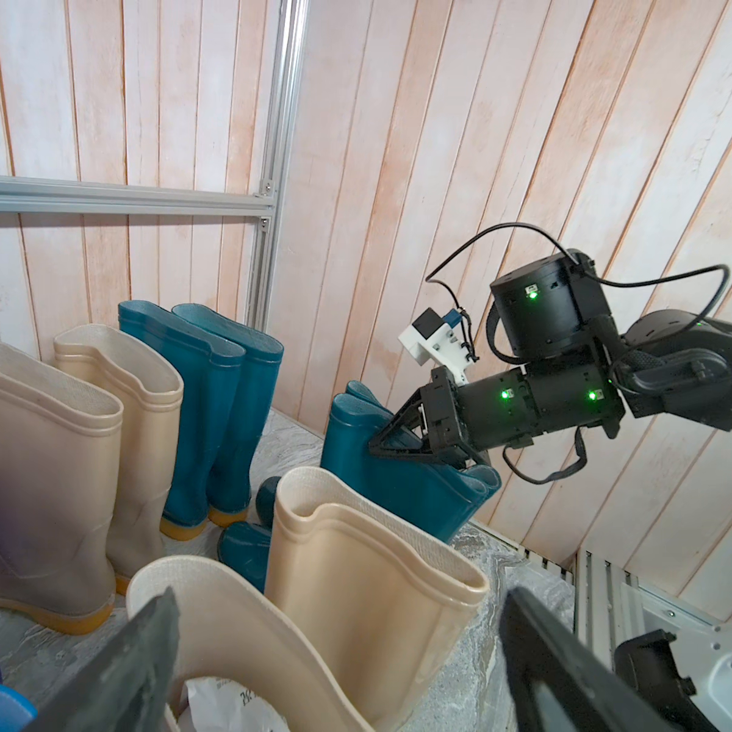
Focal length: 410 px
what is distance of the blue boot at <205, 357> to the camera
(A) 124mm (B) 839mm (C) 235mm (D) 444mm
D
What advance is still needed to bring the fingertips level with the dark teal boot at <433, 496>?
(A) 123mm (B) 401mm (C) 222mm
C
How distant is the beige rain boot at <43, 420> from the gripper fingertips?
(A) 329mm (B) 189mm
A
Must the jaws be moved left so they line up with the dark teal boot at <433, 496>?
(A) Yes (B) No
B
How far sideways must you move the gripper to be aligned with the blue boot at <205, 357>?
(A) left: 145mm (B) right: 145mm
A
